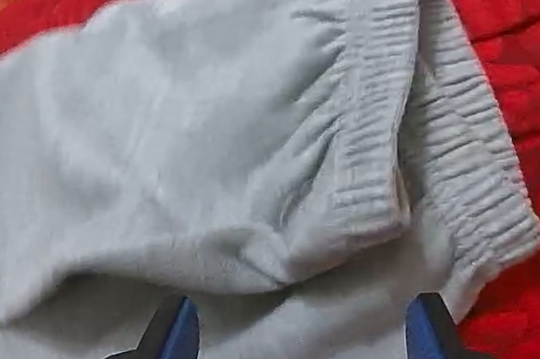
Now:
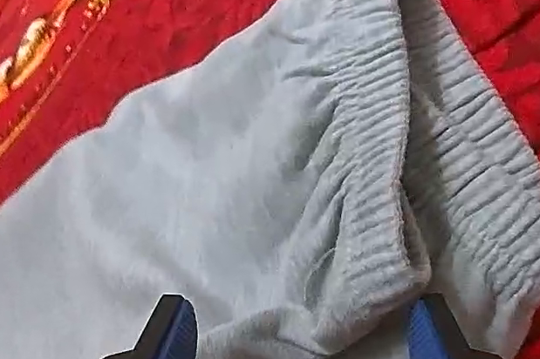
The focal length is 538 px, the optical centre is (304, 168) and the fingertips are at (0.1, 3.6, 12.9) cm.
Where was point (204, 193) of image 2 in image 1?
[179, 110]
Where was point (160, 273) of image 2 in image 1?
[118, 175]
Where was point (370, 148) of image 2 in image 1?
[371, 94]
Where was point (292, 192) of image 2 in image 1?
[277, 123]
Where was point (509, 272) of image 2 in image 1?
[473, 240]
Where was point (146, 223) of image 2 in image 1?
[109, 129]
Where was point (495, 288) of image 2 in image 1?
[456, 253]
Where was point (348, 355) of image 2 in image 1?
[307, 286]
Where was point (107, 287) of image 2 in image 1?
[53, 187]
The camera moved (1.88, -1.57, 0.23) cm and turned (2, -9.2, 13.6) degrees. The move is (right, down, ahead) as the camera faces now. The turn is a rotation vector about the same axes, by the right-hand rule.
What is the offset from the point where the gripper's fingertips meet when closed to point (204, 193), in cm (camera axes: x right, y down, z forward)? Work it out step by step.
Same point in image 1: (179, 110)
Lens distortion: small
With the camera's turn undone = (179, 110) rotated by (-2, 9.2, -13.6) degrees = (259, 150)
Parallax in x = 259 − 204 = 55 px
Pixels from centre = 259 − 304 = -45 px
Depth = (focal length × move right − pixels from centre × move ahead) ÷ parallax = (538 × 1.88 − (-45) × 0.23) ÷ 55 = (1011.44 − (-10.35)) ÷ 55 = 1021.79 ÷ 55 = 18.6 cm
Right of the camera = (x − centre x) × depth ÷ focal length = (204 − 304) × 18.6 ÷ 538 = -3.5 cm
Down from the camera = (y − centre y) × depth ÷ focal length = (193 − 168) × 18.6 ÷ 538 = 0.9 cm
Offset = (right, down, depth) − fingertips = (-3.5, 0.9, 18.6) − (0.1, 3.6, 12.9) = (-3.6, -2.7, 5.7) cm
Between the fingers? no
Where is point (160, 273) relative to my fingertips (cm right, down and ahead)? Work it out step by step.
Same point in image 1: (118, 175)
Lens distortion: small
With the camera's turn undone = (118, 175) rotated by (-2, 9.2, -13.6) degrees = (218, 225)
Parallax in x = 218 − 160 = 58 px
Pixels from centre = 218 − 304 = -86 px
Depth = (focal length × move right − pixels from centre × move ahead) ÷ parallax = (538 × 1.88 − (-86) × 0.23) ÷ 58 = (1011.44 − (-19.78)) ÷ 58 = 1031.22 ÷ 58 = 17.8 cm
Right of the camera ≈ -5.0 cm
Down from the camera ≈ 3.6 cm
Offset = (right, down, depth) − fingertips = (-5.0, 3.6, 17.8) − (0.1, 3.6, 12.9) = (-5.1, 0.0, 4.9) cm
Between the fingers? no
